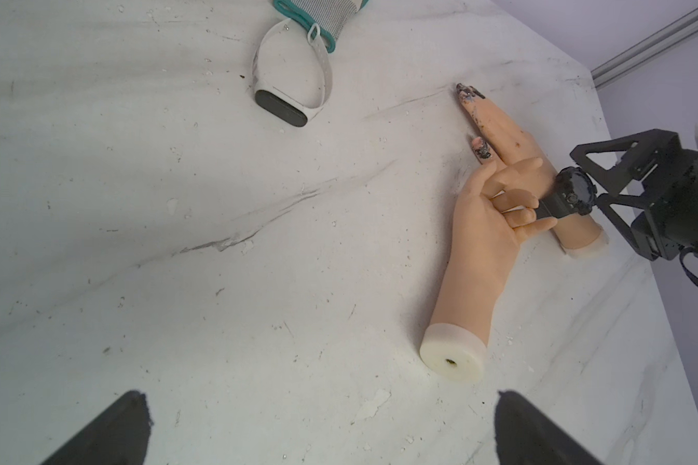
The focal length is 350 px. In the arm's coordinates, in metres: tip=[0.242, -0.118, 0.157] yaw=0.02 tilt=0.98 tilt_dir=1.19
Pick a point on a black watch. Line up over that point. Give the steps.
Black watch: pixel (573, 195)
Going straight down, the gripper lands at: (204, 391)
Offset right in the image ≈ 0.382 m
Offset up in the image ≈ 0.186 m
Image right, in the arm's axes = (cos(yaw), sin(yaw)) = (cos(0.02), sin(0.02)) = (1.000, 0.020)
Image up, in the arm's axes = (-sin(yaw), cos(yaw)) = (-0.020, 1.000)
Move = offset right × image right + offset up × image up = 0.382 × (1.000, 0.020) + 0.186 × (-0.020, 1.000) = (0.378, 0.194) m
New position = tip + move = (0.242, -0.118) + (0.378, 0.194) = (0.620, 0.076) m
Length of the move = √(0.378² + 0.194²) = 0.425 m
Lined up before the move (within 0.02 m)? 0.425 ≥ 0.02, so no
